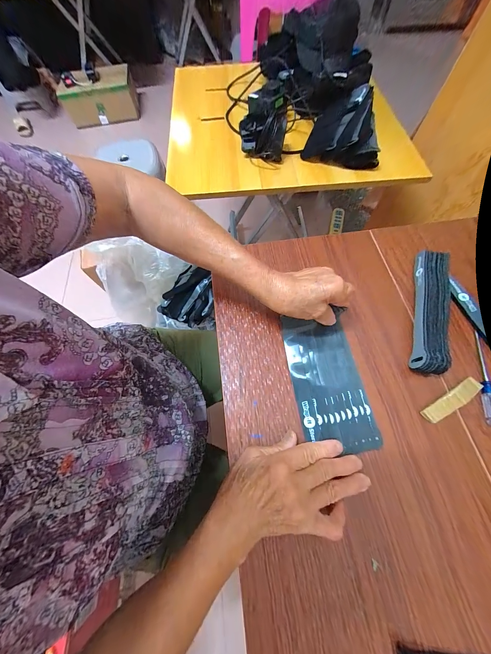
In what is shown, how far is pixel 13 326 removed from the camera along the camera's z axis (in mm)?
149

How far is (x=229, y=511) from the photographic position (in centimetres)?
20.9

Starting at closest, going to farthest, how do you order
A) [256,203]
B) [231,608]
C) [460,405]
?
1. [460,405]
2. [231,608]
3. [256,203]

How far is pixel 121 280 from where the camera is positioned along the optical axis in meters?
0.711

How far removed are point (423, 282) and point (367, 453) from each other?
0.263 m

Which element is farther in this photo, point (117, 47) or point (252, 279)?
point (117, 47)

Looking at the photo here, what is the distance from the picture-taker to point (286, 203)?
802mm

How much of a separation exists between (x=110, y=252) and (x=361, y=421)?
725 millimetres

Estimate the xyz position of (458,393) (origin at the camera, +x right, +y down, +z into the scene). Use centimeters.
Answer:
(26.8, 8.4, 28.4)

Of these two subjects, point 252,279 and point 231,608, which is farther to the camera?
point 231,608

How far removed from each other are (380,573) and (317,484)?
109 mm

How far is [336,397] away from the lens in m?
0.282

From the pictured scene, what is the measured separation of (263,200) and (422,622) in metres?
1.120

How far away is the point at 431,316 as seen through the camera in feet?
1.042

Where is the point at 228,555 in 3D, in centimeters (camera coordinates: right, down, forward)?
(-1.5, 20.9, 20.7)

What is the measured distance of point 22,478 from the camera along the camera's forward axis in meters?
0.145

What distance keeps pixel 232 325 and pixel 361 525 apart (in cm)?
27.6

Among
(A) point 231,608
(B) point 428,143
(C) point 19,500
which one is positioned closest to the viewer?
(C) point 19,500

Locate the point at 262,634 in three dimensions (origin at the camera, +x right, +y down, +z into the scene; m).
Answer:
(0.016, 0.290, 0.213)

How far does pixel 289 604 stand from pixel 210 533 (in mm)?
113

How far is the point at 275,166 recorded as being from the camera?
529 millimetres

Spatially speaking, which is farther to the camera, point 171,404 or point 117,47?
point 117,47

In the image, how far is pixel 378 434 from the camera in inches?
10.71
